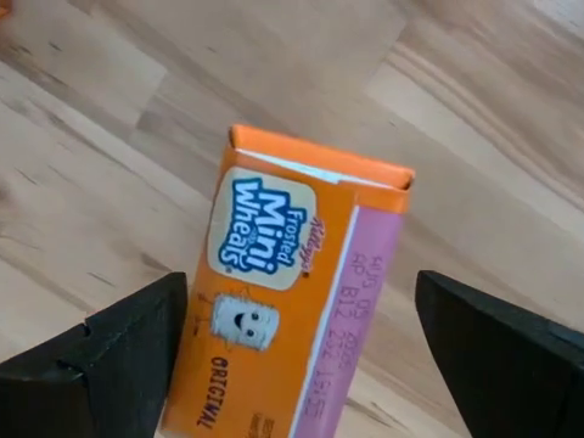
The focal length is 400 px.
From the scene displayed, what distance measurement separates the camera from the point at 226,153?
0.081 meters

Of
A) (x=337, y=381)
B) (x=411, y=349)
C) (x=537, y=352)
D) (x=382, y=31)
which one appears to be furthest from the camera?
(x=411, y=349)

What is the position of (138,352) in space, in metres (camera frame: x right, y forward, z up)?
(-0.030, 0.075, -0.026)

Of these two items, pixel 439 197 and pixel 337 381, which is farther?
pixel 439 197

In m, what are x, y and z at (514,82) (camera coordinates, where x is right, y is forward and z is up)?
(0.108, 0.197, 0.067)

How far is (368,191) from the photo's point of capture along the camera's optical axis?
0.078 metres

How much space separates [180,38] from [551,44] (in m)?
0.180

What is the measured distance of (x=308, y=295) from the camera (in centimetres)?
8.0

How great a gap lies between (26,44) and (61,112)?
3.8cm

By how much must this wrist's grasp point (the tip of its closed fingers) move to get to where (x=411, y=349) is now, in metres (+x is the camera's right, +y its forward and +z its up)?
(0.060, 0.106, -0.052)

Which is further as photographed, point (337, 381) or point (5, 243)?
point (5, 243)

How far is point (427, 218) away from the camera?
206mm

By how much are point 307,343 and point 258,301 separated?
0.53 inches

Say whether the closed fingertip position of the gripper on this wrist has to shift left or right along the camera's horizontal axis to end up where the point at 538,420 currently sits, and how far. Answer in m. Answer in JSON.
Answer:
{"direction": "right", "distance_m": 0.036}

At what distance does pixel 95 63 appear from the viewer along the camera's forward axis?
196 mm

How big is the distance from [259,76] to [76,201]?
0.388 ft

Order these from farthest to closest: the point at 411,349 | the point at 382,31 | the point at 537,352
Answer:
the point at 411,349
the point at 382,31
the point at 537,352

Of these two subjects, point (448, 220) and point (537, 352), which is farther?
point (448, 220)

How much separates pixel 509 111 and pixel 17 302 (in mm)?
281

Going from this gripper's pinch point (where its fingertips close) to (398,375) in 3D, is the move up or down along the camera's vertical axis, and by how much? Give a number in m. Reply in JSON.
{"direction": "down", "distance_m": 0.067}

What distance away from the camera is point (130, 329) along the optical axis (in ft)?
0.236

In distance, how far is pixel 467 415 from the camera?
86mm

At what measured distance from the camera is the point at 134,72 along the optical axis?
0.196 m

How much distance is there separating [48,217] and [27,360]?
0.576ft

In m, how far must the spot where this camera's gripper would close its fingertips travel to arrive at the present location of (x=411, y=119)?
0.125

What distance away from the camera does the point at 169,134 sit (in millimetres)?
201

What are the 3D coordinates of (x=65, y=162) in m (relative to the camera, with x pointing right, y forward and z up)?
(-0.121, 0.203, 0.030)
